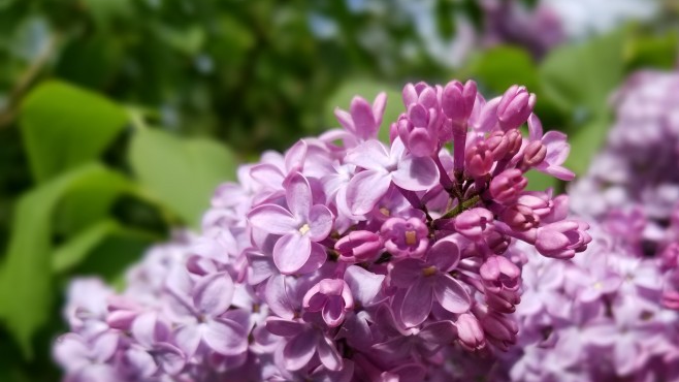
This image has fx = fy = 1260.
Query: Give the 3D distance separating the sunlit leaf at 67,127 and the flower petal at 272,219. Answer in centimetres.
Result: About 15.1 cm
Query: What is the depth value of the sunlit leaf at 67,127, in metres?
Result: About 0.354 m
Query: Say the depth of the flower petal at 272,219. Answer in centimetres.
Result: About 22.7 cm
